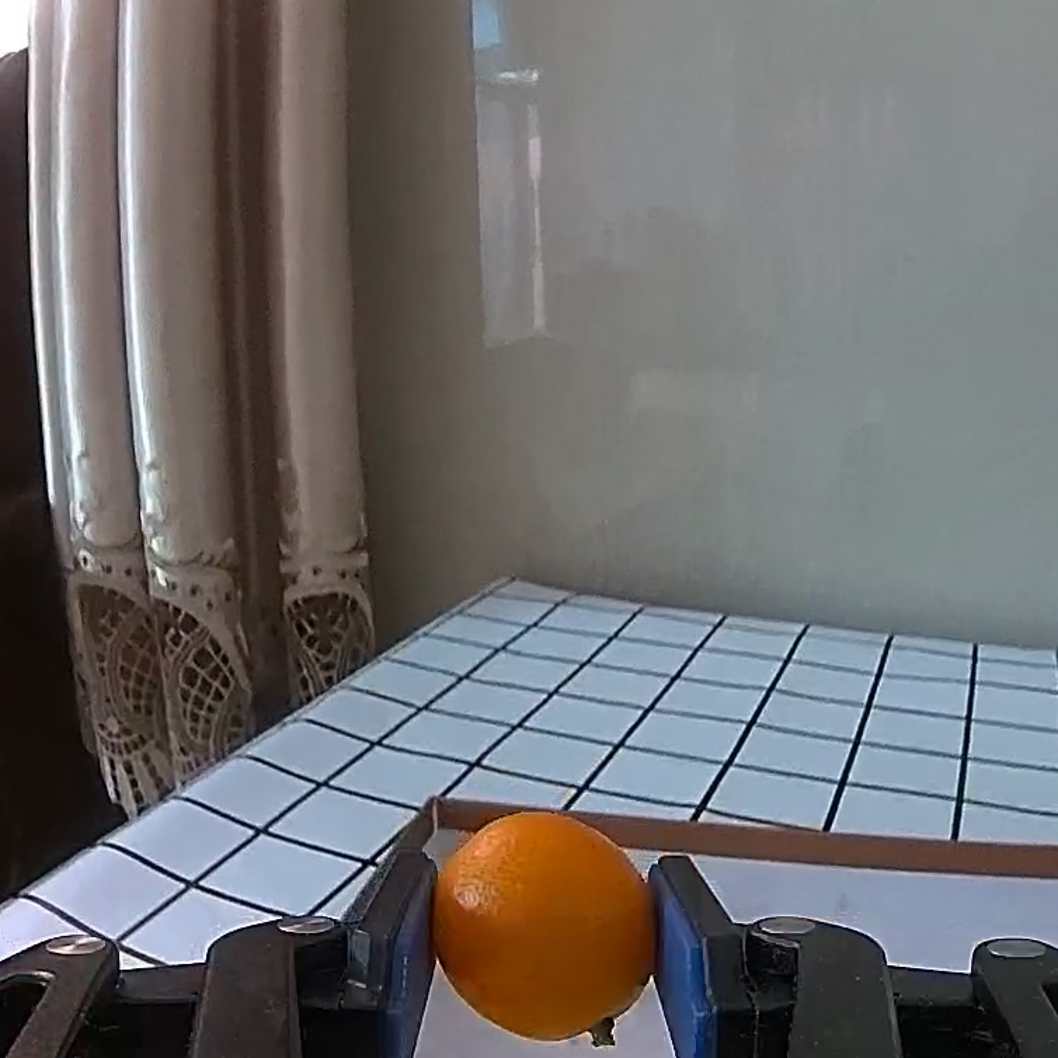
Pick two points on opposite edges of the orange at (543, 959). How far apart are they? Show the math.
True span ~ 3.1 cm
Edge pixels: (543, 813), (543, 1040)
Span in pixels = 1040 - 813 = 227 px
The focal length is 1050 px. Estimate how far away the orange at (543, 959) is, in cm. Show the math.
Distance from the camera = focal length * true span / span in pixels = 1050 * 3.1 / 227 = 14.3 cm
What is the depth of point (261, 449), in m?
0.61
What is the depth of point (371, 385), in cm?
67.5
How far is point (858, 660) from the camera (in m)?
0.52
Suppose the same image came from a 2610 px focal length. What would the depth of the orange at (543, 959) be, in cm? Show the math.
Distance from the camera = focal length * true span / span in pixels = 2610 * 3.1 / 227 = 35.6 cm
